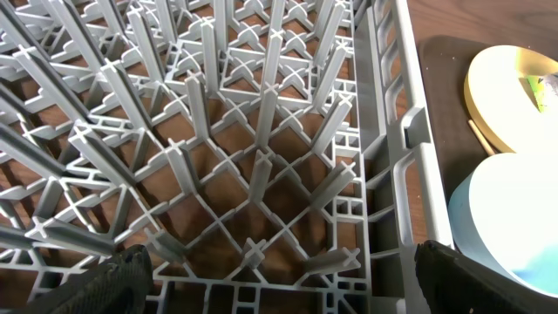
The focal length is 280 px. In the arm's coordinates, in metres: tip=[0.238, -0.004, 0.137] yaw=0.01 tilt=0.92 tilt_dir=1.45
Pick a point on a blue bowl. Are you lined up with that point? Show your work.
Blue bowl: pixel (505, 217)
Going straight down, the gripper lands at: (247, 280)
Offset right in the picture: about 0.256 m
Offset up in the picture: about 0.063 m
Picture right, in the arm's axes = (cos(yaw), sin(yaw)) = (cos(0.01), sin(0.01)) = (1.000, 0.010)
Picture up, in the arm's axes = (-sin(yaw), cos(yaw)) = (-0.010, 1.000)
Move = offset right * picture right + offset up * picture up = 0.256 * (1.000, 0.010) + 0.063 * (-0.010, 1.000) = (0.255, 0.066) m
Target = tip + move = (0.238, -0.004) + (0.255, 0.066) = (0.493, 0.062) m
Distance to move = sqrt(0.255^2 + 0.066^2) = 0.263 m
Lined up (within 0.02 m)? 0.263 >= 0.02, so no
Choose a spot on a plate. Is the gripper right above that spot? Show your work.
Plate: pixel (511, 87)
Going straight down, the gripper lands at: (247, 280)
Offset right in the picture: about 0.320 m
Offset up in the picture: about 0.232 m
Picture right, in the arm's axes = (cos(yaw), sin(yaw)) = (cos(0.01), sin(0.01)) = (1.000, 0.010)
Picture up, in the arm's axes = (-sin(yaw), cos(yaw)) = (-0.010, 1.000)
Move = offset right * picture right + offset up * picture up = 0.320 * (1.000, 0.010) + 0.232 * (-0.010, 1.000) = (0.318, 0.235) m
Target = tip + move = (0.238, -0.004) + (0.318, 0.235) = (0.556, 0.231) m
Distance to move = sqrt(0.318^2 + 0.235^2) = 0.395 m
Lined up (within 0.02 m)? 0.395 >= 0.02, so no
